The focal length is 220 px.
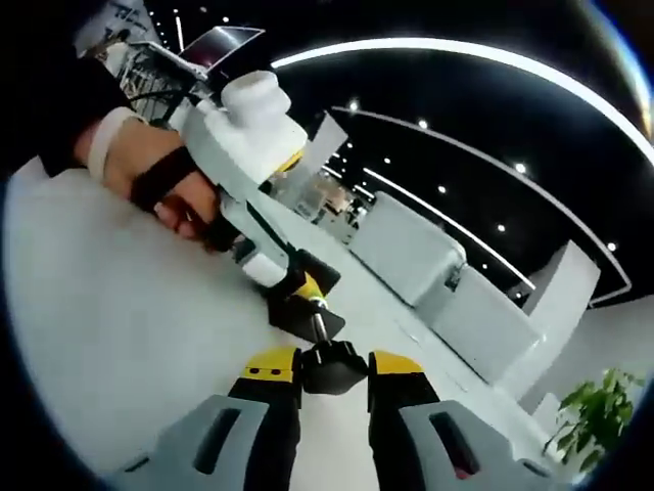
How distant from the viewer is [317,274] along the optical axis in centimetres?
19.4

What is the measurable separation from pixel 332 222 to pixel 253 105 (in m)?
2.916

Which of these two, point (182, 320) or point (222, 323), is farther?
point (222, 323)

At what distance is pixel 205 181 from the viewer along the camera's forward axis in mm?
116

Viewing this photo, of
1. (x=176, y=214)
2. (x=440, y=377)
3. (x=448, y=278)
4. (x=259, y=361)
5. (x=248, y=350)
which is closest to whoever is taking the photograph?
(x=259, y=361)

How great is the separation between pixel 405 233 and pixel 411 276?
15.7cm

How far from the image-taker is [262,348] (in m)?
0.121

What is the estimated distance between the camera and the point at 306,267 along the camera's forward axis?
7.37 inches

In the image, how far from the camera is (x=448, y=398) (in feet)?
0.734

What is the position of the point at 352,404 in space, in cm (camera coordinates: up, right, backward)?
(-11.2, 1.1, -12.3)

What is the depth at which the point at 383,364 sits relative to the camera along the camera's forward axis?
0.088m

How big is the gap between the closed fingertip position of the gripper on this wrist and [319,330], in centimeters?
2.3

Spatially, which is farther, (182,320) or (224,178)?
(224,178)

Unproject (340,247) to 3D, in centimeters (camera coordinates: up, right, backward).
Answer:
(0.0, 1.6, -83.0)

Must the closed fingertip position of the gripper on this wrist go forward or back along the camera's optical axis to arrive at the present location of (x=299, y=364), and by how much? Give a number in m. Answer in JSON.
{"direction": "back", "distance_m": 0.029}

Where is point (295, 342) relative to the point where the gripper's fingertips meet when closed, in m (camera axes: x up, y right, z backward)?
(-0.018, -0.043, -0.025)

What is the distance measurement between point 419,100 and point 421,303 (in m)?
3.012

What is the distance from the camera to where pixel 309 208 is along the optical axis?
3.115 metres

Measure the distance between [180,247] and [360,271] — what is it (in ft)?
1.811

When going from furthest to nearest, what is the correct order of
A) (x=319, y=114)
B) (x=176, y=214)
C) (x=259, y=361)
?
(x=319, y=114) > (x=176, y=214) > (x=259, y=361)

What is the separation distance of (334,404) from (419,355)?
0.881 ft

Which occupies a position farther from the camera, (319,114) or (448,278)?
(319,114)

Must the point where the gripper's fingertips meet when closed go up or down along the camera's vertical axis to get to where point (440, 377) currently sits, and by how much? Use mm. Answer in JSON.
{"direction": "down", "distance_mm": 167}

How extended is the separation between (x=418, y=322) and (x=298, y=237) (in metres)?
0.432

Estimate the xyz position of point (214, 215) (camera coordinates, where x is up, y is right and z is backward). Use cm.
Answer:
(2.1, -8.0, -12.3)

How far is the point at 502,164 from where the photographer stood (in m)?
2.023

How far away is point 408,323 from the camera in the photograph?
479 millimetres
